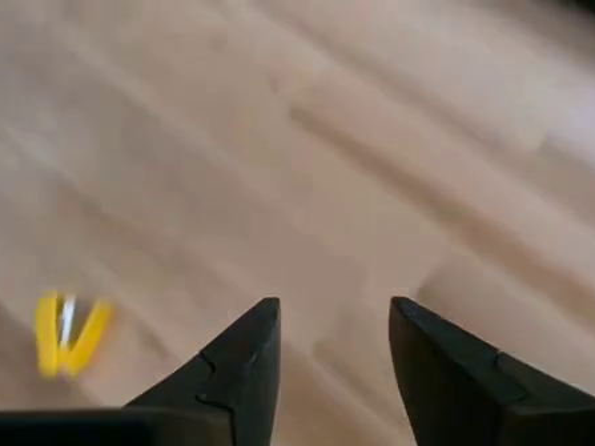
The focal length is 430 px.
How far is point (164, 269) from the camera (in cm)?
22.6
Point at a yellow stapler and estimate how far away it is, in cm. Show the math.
Pixel: (69, 332)
Edges: (35, 330), (99, 344)
Apparent size = sqrt((99 - 35)^2 + (344 - 330)^2) = 66 px
Real size ≈ 3.0 cm
Depth = focal length * real size / apparent size = 430 * 3.0 / 66 = 19.5 cm
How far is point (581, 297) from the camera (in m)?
0.202
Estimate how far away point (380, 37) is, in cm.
24.1
